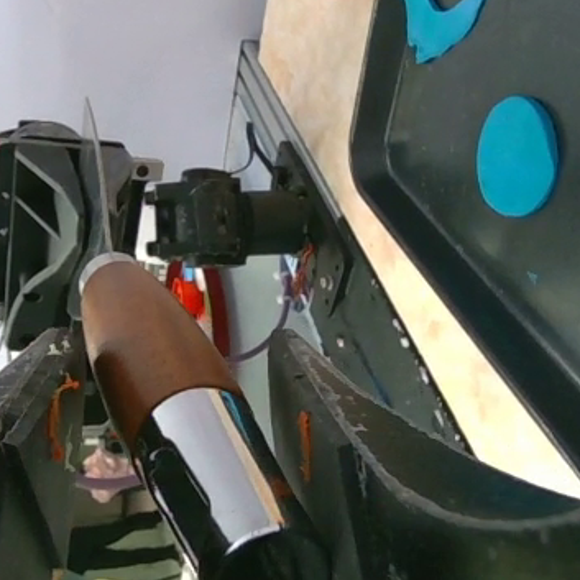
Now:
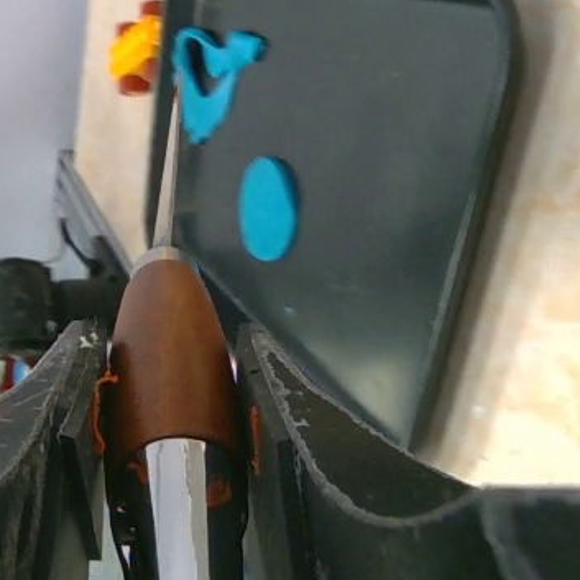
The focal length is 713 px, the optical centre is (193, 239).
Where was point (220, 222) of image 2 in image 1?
[448, 159]
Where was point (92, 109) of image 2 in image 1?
[285, 1]
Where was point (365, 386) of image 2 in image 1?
out of view
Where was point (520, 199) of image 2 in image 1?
out of view
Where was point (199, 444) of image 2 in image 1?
moved
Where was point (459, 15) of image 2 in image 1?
out of view
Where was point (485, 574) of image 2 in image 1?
on the gripper
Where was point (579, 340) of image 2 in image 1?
out of view
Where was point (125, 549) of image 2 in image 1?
moved
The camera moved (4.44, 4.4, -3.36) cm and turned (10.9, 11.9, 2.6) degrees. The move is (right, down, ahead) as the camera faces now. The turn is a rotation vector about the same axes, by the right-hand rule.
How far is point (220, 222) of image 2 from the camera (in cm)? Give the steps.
In image 1: (448, 159)
Lens distortion: small
Without the rotation = (448, 159) rotated by (-10.9, -11.9, -2.6) degrees = (289, 288)
Parallax in x = 289 − 220 = 69 px
Pixels from centre = 289 − 193 = 96 px
Depth = (focal length × move right − pixels from centre × move ahead) / parallax = (713 × 4.44 − 96 × (-3.36)) / 69 = (3165.72 − (-322.56)) / 69 = 3488.28 / 69 = 50.6 cm
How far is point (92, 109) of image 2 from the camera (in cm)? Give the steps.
In image 1: (285, 1)
Lens distortion: small
Without the rotation = (285, 1) rotated by (-10.9, -11.9, -2.6) degrees = (128, 145)
Parallax in x = 128 − 92 = 36 px
Pixels from centre = 128 − 193 = -65 px
Depth = (focal length × move right − pixels from centre × move ahead) / parallax = (713 × 4.44 − (-65) × (-3.36)) / 36 = (3165.72 − 218.4) / 36 = 2947.32 / 36 = 81.9 cm
